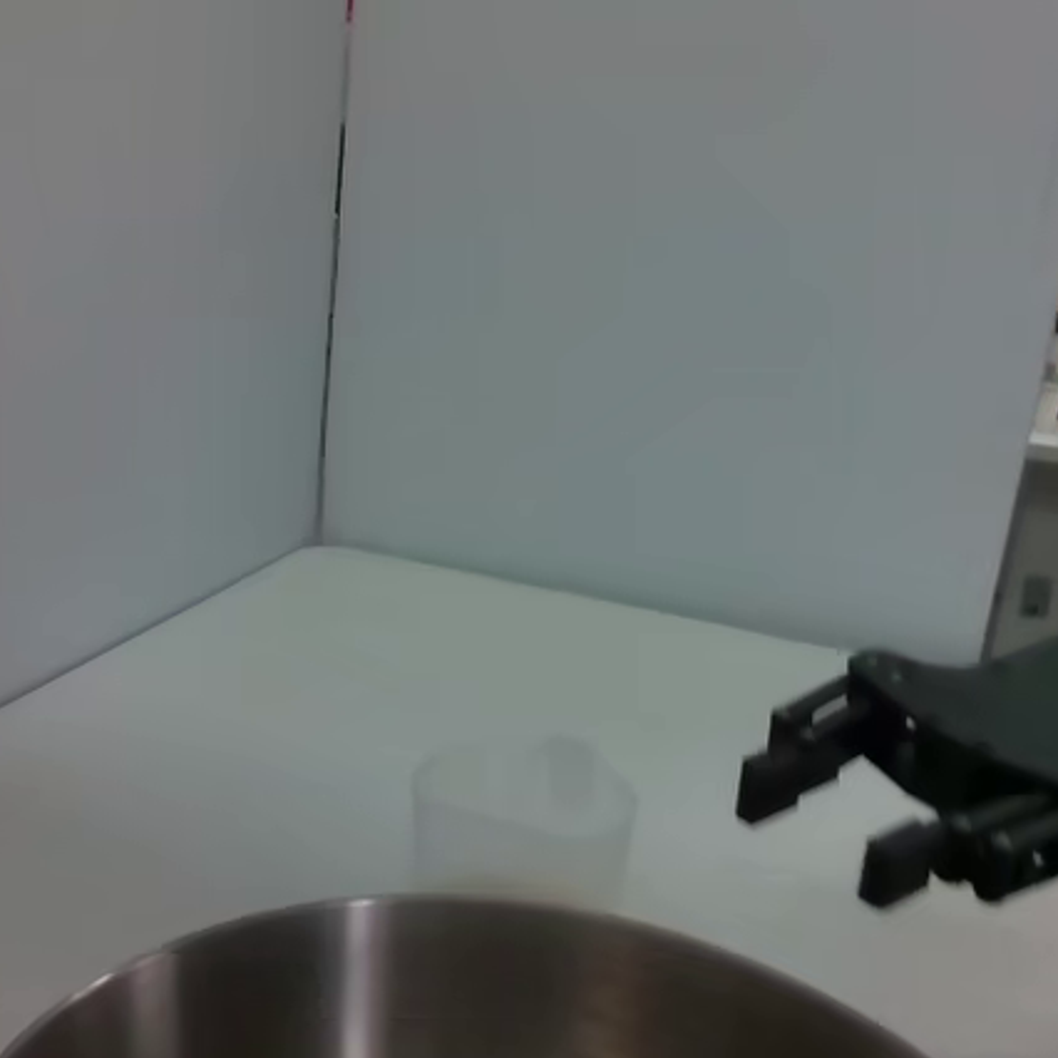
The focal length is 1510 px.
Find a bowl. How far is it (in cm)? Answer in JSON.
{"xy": [475, 1044], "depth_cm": 38.4}
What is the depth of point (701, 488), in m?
0.87
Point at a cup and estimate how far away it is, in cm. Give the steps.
Position in the image: (522, 815)
Edges: (412, 803), (635, 828)
Span in pixels = √((635 − 412)² + (828 − 803)²) = 224 px
Physical span ≈ 8.9 cm
Distance from the camera = focal length × physical span / span in pixels = 1510 × 8.9 / 224 = 60.0 cm
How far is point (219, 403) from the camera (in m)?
0.82
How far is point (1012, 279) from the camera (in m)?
0.78
